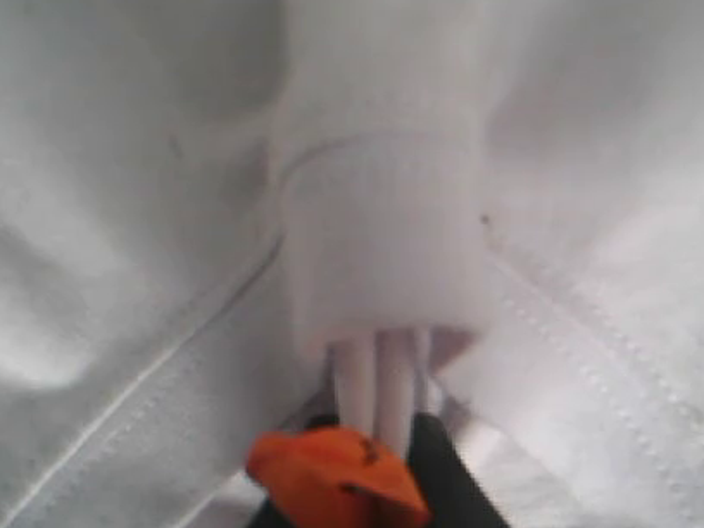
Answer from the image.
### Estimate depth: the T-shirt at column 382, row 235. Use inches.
The depth is 4.1 inches.

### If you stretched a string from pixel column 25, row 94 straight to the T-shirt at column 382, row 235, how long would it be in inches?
About 2.0 inches apart.

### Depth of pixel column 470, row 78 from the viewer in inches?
The camera is 4.2 inches from pixel column 470, row 78.

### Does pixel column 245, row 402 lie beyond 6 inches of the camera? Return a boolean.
False

